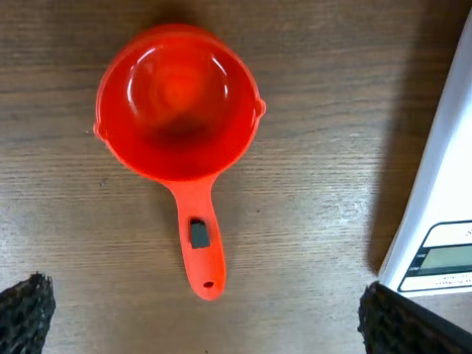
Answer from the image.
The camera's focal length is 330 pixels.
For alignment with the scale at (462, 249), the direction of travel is right.
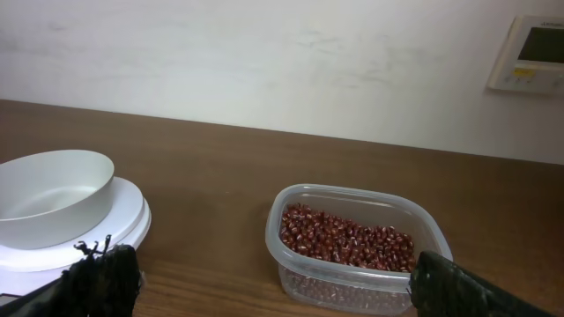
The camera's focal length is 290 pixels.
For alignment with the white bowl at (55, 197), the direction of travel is left.
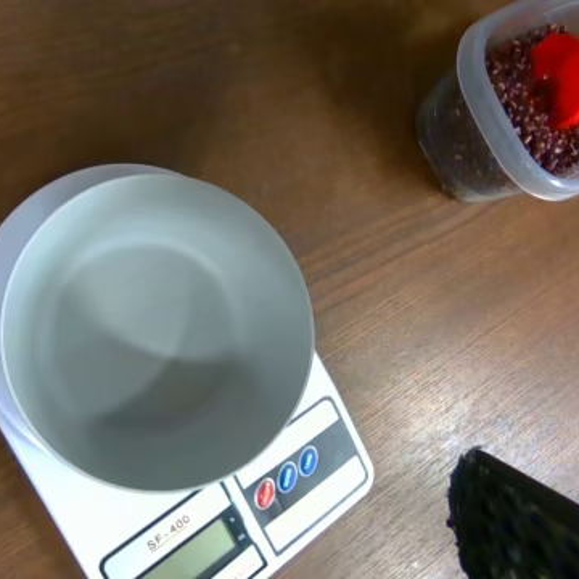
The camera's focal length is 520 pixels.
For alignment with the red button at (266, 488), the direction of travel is right.
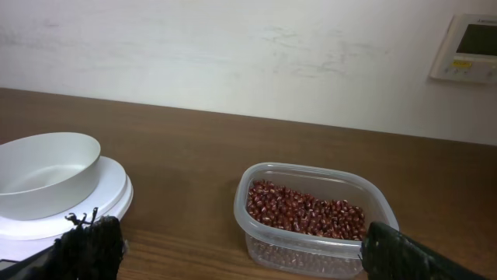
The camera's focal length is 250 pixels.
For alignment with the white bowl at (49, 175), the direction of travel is left.
